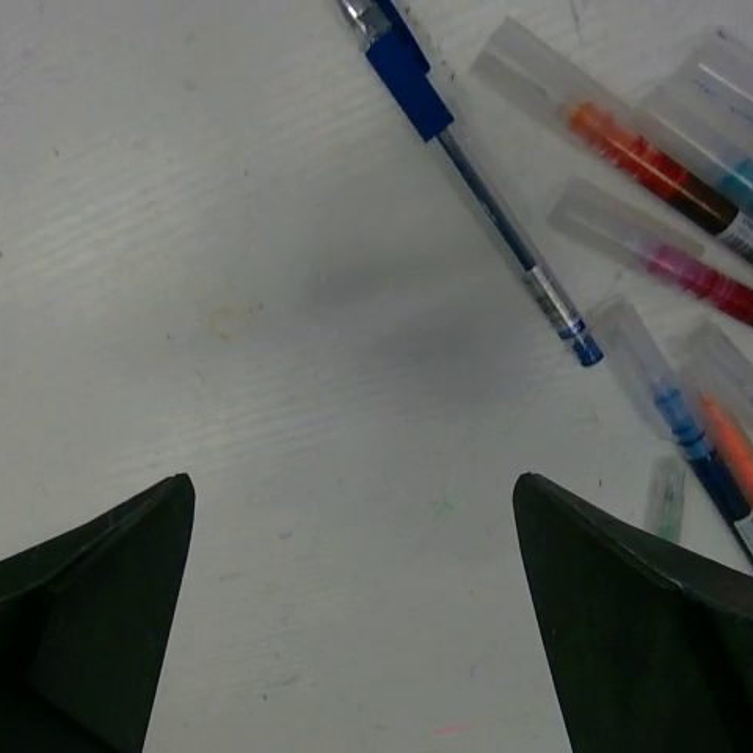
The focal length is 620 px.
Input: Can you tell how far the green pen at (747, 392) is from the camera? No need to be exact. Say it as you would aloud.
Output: Nineteen centimetres.
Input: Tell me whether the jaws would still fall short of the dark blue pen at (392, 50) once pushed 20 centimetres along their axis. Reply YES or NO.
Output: NO.
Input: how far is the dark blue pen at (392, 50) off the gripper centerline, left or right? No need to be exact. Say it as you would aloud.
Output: One centimetre right.
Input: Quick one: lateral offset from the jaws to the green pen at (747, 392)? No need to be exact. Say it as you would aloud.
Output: Twelve centimetres right.
